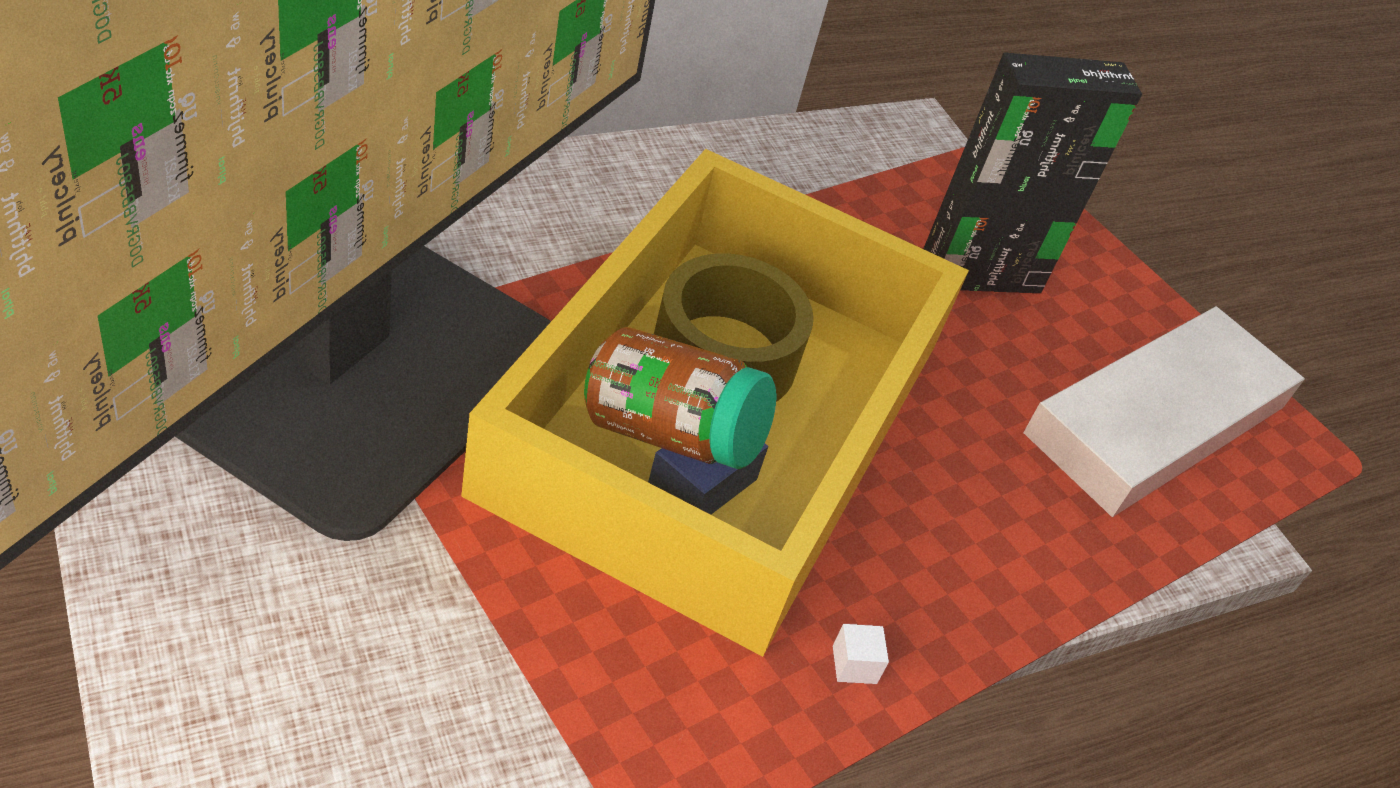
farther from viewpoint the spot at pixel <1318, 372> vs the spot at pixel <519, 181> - The spot at pixel <1318, 372>.
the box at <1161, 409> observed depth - 93.3 cm.
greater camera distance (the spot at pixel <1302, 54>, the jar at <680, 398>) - The spot at pixel <1302, 54>.
